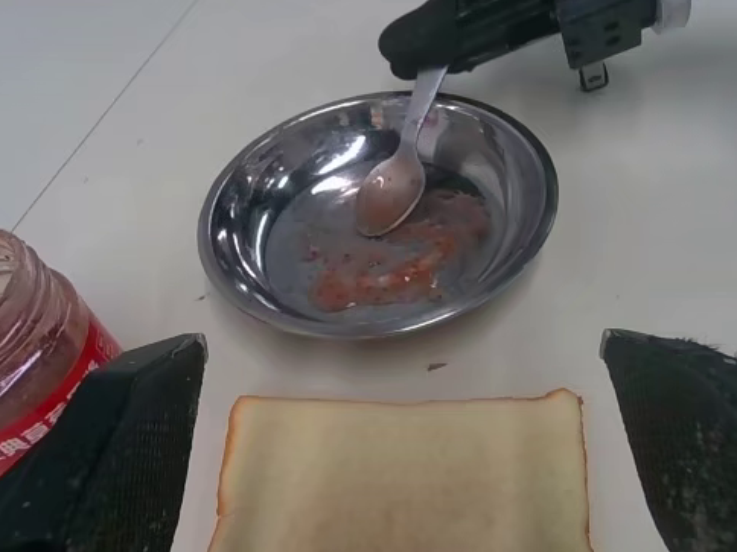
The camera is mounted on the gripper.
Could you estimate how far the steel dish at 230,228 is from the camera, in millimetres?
244 mm
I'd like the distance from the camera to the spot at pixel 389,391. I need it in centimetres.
20.3 cm
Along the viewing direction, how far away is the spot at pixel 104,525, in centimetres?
6.2 cm
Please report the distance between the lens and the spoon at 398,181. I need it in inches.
10.2 in
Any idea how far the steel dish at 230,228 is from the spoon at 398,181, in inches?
2.9 in
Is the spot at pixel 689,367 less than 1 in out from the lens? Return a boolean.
false
